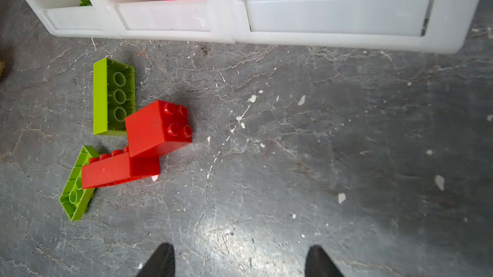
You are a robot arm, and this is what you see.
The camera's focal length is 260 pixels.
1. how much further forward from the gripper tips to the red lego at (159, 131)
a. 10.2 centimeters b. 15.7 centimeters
a
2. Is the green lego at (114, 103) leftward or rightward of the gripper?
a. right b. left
b
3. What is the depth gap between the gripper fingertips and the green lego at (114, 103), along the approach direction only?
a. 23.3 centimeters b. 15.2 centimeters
b
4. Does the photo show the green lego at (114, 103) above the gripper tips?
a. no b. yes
b
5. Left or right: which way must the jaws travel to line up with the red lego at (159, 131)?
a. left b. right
a
